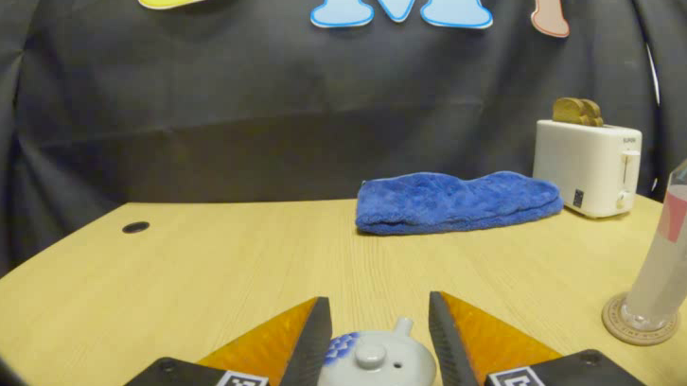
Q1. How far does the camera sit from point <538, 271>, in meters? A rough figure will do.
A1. 0.28 meters

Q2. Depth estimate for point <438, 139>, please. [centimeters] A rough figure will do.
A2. 56 centimeters

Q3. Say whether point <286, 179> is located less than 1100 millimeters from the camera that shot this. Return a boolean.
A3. true

